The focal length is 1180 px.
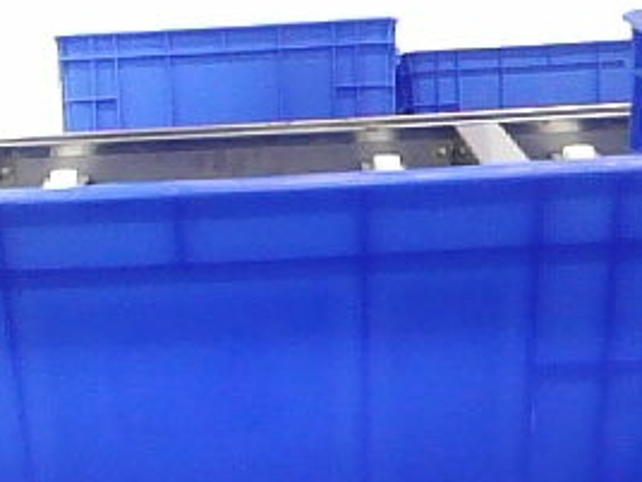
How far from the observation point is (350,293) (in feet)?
1.502

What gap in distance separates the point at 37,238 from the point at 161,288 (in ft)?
0.169

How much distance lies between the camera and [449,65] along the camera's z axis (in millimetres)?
1889

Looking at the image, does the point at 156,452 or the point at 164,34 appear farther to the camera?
the point at 164,34

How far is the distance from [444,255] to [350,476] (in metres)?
0.101

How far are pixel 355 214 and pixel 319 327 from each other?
1.87 inches

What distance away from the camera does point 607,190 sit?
17.96 inches

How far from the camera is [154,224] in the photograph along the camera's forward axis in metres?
0.443

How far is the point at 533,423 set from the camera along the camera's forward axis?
0.483 metres

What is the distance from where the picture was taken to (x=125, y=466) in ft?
1.560

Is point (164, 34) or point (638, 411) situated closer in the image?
point (638, 411)

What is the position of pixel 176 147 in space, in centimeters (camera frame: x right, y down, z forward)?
(-13.9, -9.0, 112.7)

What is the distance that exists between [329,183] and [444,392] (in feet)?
0.322

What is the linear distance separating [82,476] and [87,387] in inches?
1.62

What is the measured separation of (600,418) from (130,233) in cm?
20.1

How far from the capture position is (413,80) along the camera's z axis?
1.888 m

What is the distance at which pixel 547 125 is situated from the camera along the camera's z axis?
1150mm

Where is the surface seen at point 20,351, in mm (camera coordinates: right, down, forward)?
(-119, 43, 455)

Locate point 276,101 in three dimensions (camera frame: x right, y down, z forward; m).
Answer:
(-0.057, -0.177, 1.513)

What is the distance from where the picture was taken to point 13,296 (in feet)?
1.469
